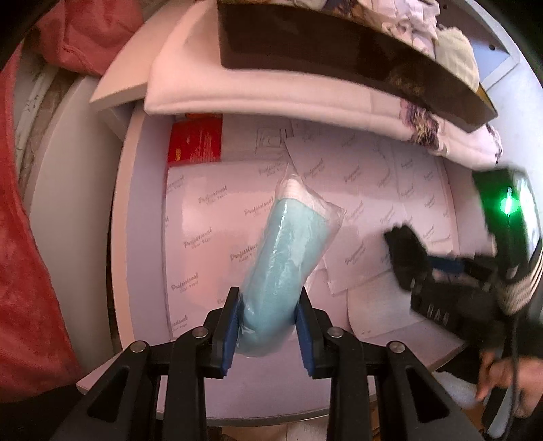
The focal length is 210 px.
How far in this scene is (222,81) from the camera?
0.110 m

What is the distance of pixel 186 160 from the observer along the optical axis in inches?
8.12

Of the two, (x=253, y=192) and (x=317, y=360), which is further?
(x=253, y=192)

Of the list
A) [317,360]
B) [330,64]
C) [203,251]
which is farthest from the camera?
[203,251]

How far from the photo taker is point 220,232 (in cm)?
20.3

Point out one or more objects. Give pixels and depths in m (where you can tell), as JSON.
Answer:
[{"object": "clear plastic bag", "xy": [285, 257]}, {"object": "red blanket", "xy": [26, 271]}, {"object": "folded white floral cloth", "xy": [271, 91], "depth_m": 0.118}, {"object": "round white table", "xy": [142, 237]}, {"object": "red card", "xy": [195, 142], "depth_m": 0.208}, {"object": "dark tray", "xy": [339, 54]}]

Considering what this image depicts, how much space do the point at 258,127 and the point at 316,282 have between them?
0.603ft

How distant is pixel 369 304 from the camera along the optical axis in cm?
21.8

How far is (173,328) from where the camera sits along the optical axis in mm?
193

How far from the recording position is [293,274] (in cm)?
10.3

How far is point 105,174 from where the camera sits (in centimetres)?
17.5

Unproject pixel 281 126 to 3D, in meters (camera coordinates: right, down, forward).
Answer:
(0.017, -0.127, 0.223)

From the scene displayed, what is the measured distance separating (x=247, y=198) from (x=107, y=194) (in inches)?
6.51

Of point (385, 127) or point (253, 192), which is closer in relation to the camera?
point (385, 127)

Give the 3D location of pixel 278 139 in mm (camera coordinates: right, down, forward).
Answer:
(13, -108, 220)

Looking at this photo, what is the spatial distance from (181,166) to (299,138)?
0.447ft

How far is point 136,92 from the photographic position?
0.379 feet

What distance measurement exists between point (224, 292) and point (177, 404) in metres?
0.160
